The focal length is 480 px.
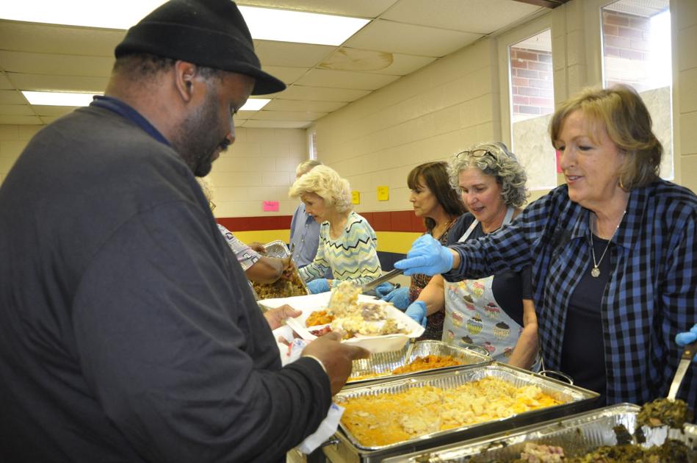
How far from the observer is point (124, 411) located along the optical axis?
0.73 metres

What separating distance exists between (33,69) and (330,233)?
3.43 meters

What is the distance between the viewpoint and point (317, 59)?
4.76 m

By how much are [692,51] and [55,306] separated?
344 centimetres

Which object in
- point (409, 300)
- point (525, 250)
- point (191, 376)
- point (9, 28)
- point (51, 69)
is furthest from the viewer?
point (51, 69)

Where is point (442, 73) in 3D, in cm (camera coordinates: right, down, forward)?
(96, -160, 489)

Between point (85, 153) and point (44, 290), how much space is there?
238 mm

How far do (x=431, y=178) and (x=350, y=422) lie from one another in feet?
6.18

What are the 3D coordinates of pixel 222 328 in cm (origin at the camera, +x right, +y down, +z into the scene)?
(-21, 16, 80)

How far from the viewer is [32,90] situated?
549 cm

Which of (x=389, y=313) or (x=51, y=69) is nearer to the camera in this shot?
(x=389, y=313)

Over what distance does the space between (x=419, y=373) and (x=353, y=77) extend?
4297 mm

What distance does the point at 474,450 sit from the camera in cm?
124

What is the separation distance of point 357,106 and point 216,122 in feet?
19.2

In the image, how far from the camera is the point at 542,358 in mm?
1877

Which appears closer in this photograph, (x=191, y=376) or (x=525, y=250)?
(x=191, y=376)

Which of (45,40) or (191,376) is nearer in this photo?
(191,376)

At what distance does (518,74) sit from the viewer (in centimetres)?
416

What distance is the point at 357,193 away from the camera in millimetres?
6742

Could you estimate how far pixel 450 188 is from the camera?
3045 mm

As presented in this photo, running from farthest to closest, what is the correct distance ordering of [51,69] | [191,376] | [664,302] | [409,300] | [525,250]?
[51,69], [409,300], [525,250], [664,302], [191,376]

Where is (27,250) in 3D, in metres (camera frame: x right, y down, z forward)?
(-0.53, 0.03, 0.80)

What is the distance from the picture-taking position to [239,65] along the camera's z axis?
38.6 inches
